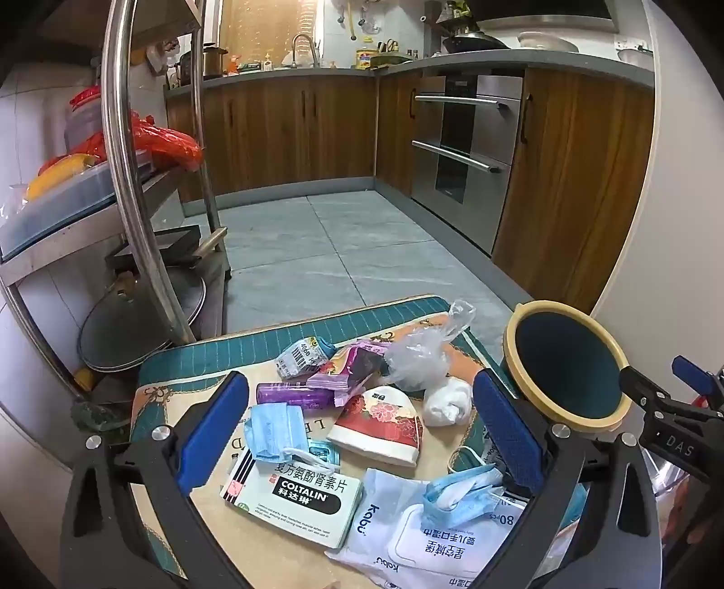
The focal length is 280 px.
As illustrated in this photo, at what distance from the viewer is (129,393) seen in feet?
1.163

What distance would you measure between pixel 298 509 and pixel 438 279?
85.6cm

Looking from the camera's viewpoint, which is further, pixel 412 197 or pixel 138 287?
pixel 412 197

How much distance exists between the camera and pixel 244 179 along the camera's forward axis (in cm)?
141.0

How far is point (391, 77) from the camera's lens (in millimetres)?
1132

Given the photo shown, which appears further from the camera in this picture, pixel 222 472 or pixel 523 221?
pixel 523 221

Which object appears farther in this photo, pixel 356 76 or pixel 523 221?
pixel 356 76

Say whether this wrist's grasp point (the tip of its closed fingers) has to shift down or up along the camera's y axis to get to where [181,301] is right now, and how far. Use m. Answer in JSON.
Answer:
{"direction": "up", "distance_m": 0.027}

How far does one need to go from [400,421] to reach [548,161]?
2.317 ft

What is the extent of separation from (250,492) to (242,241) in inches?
43.82

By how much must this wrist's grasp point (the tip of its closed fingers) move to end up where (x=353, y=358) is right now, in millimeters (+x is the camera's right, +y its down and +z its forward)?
(-6, 30, 163)

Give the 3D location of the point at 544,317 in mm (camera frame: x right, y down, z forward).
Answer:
(334, 37, 421)

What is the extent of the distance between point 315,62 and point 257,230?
1.335 m

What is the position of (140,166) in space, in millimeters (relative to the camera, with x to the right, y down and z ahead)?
(-320, -191, 279)

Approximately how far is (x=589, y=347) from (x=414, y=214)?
1.062 meters

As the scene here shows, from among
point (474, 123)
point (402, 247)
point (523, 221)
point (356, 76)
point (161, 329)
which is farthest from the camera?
point (356, 76)

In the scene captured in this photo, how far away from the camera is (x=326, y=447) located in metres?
0.263

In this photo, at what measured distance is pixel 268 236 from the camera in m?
1.172

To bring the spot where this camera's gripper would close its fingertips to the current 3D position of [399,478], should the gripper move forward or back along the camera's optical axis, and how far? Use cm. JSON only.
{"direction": "forward", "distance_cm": 8.7}

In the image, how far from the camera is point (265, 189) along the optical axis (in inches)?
58.69

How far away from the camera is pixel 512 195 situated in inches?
27.30

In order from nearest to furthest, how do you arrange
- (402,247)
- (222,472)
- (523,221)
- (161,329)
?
(222,472), (161,329), (523,221), (402,247)

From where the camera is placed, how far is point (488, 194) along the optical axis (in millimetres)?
793

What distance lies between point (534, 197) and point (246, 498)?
2.806 ft

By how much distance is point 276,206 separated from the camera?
1472mm

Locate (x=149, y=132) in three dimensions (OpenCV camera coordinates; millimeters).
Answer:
(-344, -269, 298)

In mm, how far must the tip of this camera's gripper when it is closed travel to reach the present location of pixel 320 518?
163
